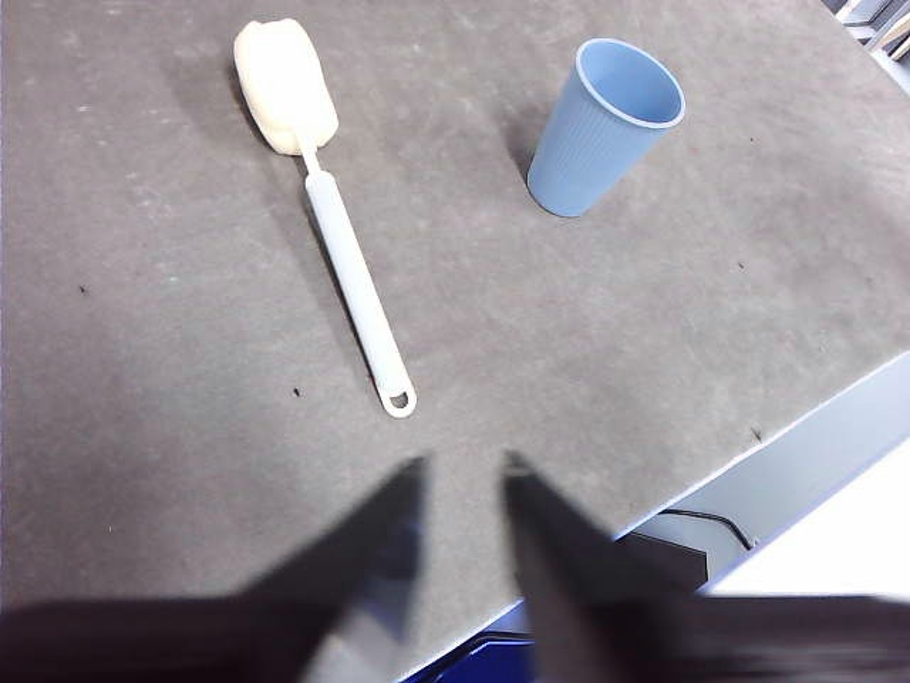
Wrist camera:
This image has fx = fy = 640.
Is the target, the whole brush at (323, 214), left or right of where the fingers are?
Left.
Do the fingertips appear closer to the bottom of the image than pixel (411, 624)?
No.
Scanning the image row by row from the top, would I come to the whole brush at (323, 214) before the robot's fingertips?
Yes.
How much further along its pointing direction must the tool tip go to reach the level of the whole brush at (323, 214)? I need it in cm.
28.7 centimeters.
